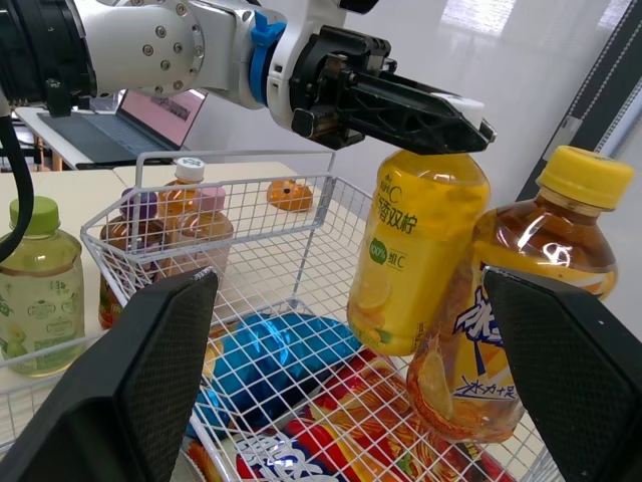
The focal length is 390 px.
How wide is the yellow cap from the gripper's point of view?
The yellow cap has a width of 2.1 cm.
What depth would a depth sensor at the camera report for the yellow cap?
The distance from the camera to the yellow cap is 15.4 cm.
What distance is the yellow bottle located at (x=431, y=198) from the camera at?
The photo places the yellow bottle located at (x=431, y=198) at a depth of 20.0 cm.
